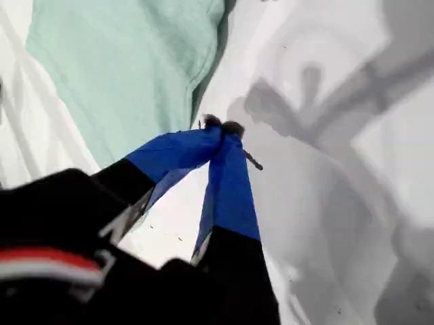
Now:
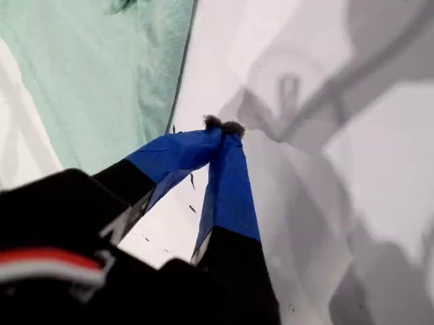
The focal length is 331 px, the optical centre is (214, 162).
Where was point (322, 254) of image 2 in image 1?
[362, 255]
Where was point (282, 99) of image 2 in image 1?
[301, 90]
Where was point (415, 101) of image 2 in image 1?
out of view
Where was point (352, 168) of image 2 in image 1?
[387, 158]
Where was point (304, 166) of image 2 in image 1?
[332, 161]
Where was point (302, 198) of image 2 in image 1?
[334, 195]
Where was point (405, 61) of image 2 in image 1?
out of view
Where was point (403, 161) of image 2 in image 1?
out of view
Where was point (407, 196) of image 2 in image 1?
out of view
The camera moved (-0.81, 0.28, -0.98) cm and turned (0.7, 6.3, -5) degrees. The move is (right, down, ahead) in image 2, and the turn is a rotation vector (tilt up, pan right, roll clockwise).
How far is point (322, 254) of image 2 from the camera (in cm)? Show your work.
Match in image 1: (362, 255)
Lens distortion: small
Corrected for the turn = (362, 255) rotated by (-0.7, -6.3, 5) degrees = (312, 266)
Disparity in y = 266 - 254 = 12 px
Pixels from centre = 266 - 162 = 104 px
Depth = (focal length * move down - pixels from centre * move ahead) / disparity = (331 * 0.28 - 104 * (-0.98)) / 12 = (92.68 - (-101.92)) / 12 = 194.6 / 12 = 16.2 cm
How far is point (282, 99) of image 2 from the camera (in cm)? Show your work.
Match in image 1: (301, 90)
Lens distortion: small
Corrected for the turn = (301, 90) rotated by (-0.7, -6.3, 5) degrees = (268, 102)
Disparity in x = 268 - 282 = -14 px
Pixels from centre = 268 - 214 = 54 px
Depth = (focal length * move right - pixels from centre * move ahead) / disparity = (331 * (-0.81) - 54 * (-0.98)) / (-14) = (-268.11 - (-52.92)) / (-14) = -215.19 / (-14) = 15.4 cm
